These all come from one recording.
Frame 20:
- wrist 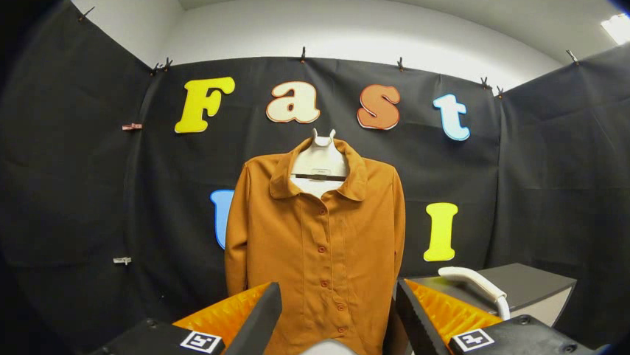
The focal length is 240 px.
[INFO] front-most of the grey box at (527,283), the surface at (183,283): The grey box at (527,283).
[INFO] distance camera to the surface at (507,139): 101 cm.
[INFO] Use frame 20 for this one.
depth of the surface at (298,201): 55 cm.
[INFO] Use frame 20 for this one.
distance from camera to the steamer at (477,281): 44 cm.
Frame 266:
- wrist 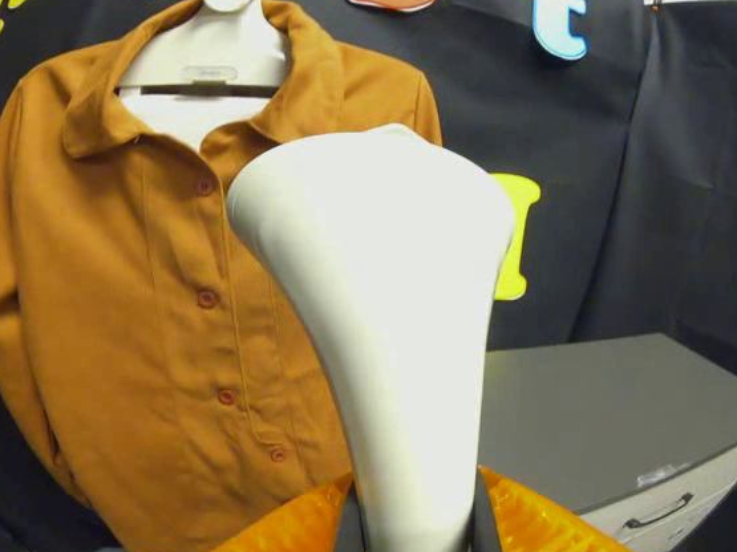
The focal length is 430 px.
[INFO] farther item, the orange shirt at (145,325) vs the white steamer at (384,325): The orange shirt.
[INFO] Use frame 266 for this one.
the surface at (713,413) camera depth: 38 cm.
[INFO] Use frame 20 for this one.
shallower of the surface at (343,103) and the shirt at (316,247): The shirt at (316,247).
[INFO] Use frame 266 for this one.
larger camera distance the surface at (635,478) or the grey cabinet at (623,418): The grey cabinet at (623,418).
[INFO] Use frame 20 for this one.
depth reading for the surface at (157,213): 89 cm.
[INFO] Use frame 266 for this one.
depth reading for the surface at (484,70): 78 cm.
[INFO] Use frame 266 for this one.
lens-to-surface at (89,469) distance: 31 cm.
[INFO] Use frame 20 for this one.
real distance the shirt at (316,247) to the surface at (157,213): 80 cm.
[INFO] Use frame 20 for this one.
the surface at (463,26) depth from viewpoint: 150 cm.
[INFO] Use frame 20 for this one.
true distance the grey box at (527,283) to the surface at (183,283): 126 cm.
